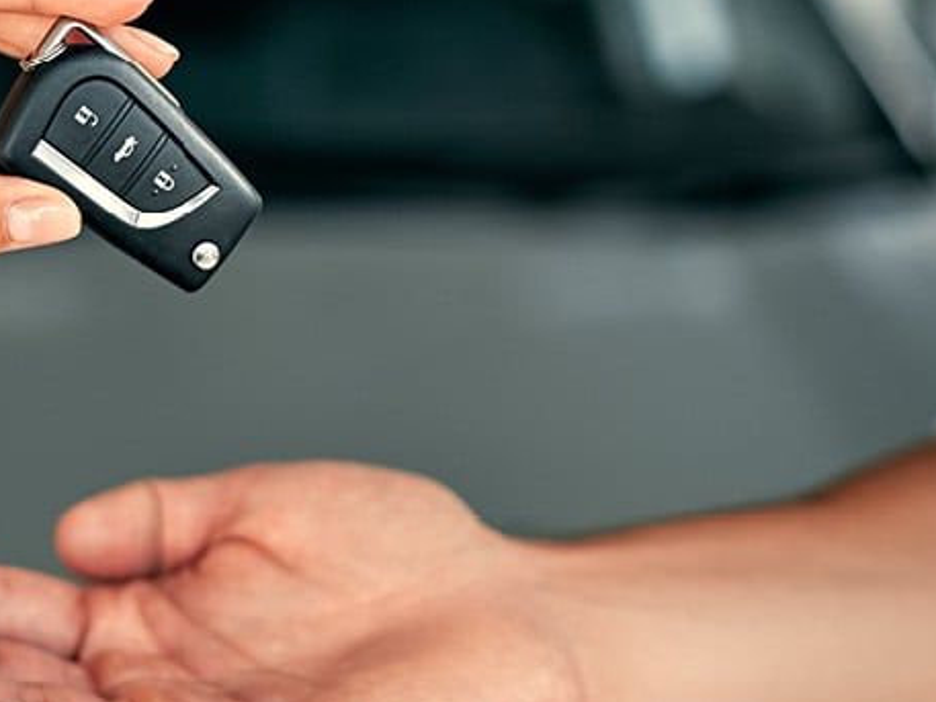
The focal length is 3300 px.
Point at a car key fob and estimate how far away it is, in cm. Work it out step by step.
Position in the image: (123, 154)
Edges: (21, 64), (230, 252)
Apparent span = √((230 - 21)² + (252 - 64)²) = 281 px
Real span ≈ 6.6 cm
Depth = focal length × real span / apparent span = 3300 × 6.6 / 281 = 77.5 cm
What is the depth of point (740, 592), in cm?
91.3
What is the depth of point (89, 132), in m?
0.765
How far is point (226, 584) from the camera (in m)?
0.890
